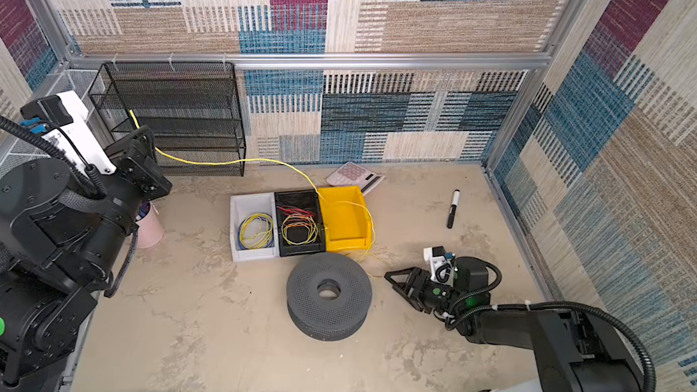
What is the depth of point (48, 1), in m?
0.853
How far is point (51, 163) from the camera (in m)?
0.315
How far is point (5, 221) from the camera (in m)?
0.279
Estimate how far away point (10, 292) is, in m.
0.321
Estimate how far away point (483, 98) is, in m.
1.102
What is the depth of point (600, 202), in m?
0.835
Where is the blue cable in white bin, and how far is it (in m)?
(256, 232), 1.010 m
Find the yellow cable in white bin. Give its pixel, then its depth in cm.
(256, 232), 101.0 cm
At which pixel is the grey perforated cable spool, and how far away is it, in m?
(343, 314), 0.849 m
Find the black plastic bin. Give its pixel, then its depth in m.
(298, 214), 1.011 m
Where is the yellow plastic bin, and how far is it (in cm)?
(342, 229), 106.7 cm
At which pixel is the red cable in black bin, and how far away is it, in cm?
(298, 212), 100.8 cm
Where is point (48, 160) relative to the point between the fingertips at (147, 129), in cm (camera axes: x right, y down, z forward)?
-1.5, 5.9, -17.3
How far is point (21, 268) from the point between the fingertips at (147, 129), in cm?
21.6
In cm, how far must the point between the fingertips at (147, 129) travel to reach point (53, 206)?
21.8
